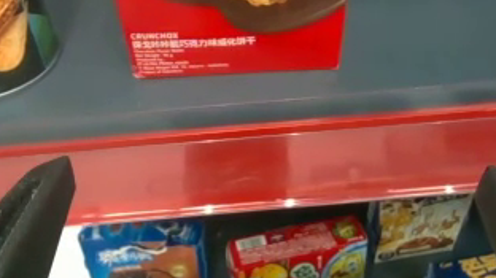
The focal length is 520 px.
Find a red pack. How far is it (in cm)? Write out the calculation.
Location: (299, 261)
Opposite edges: (231, 275), (366, 248)
Span in the image = sqrt((366 - 231)^2 + (275 - 248)^2) = 138 px
True span ≈ 14.9 cm
Depth = focal length * true span / span in the image = 520 * 14.9 / 138 = 56.1 cm
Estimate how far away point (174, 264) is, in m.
0.571
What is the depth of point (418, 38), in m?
0.252
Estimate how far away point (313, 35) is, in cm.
22.7
